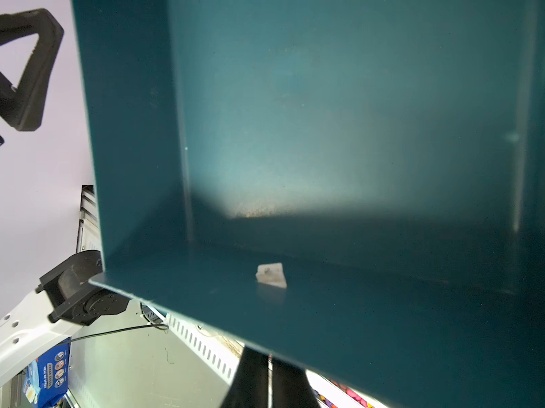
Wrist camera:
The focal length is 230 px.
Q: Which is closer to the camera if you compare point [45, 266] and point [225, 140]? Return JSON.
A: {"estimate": "point [225, 140]"}
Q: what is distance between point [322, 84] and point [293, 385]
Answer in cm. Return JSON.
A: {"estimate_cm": 10.4}
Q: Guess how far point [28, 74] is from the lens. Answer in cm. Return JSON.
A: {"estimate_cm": 14.6}
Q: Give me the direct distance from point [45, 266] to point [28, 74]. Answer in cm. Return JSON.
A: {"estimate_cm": 58.5}
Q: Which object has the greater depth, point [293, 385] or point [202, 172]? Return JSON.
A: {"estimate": "point [202, 172]"}
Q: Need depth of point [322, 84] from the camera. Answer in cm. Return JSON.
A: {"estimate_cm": 10.1}
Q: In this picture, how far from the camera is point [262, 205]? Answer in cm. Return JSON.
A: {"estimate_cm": 12.7}
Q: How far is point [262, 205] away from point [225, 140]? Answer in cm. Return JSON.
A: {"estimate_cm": 4.0}
